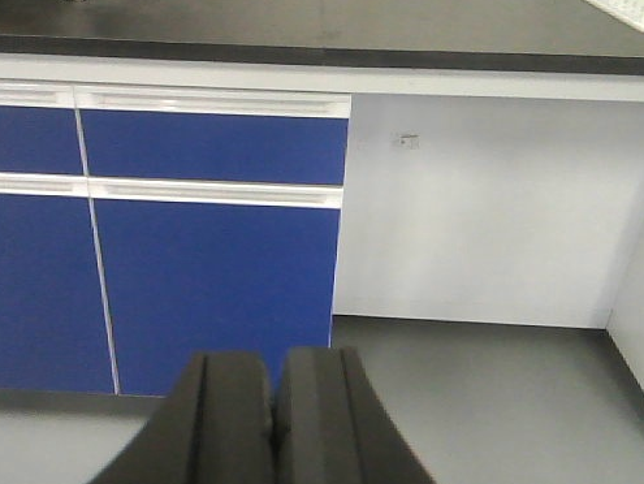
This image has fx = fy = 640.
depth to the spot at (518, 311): 1.5 metres
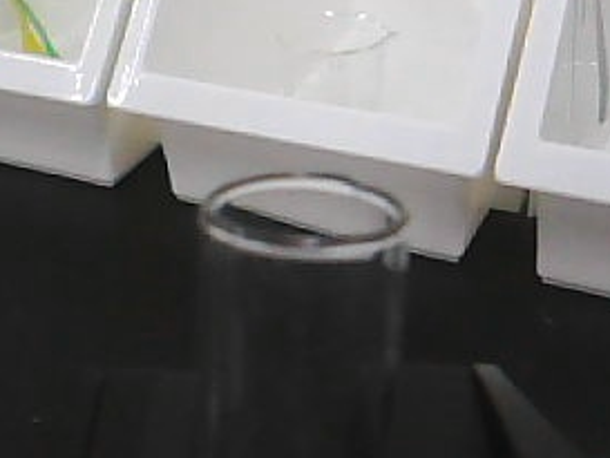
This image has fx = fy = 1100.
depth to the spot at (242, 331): 0.1 metres
